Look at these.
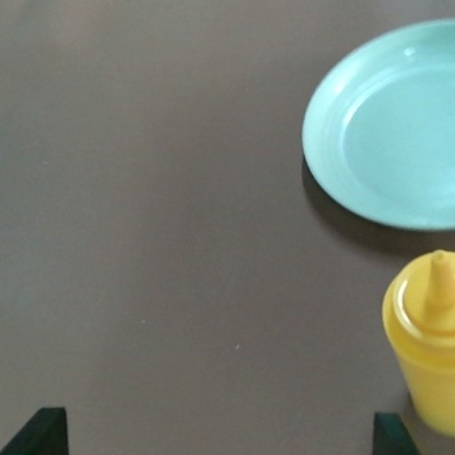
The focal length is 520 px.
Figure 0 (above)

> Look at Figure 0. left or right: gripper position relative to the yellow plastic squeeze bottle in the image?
left
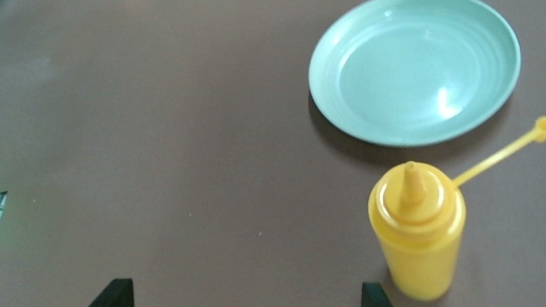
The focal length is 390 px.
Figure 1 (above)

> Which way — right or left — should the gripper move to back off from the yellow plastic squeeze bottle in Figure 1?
left
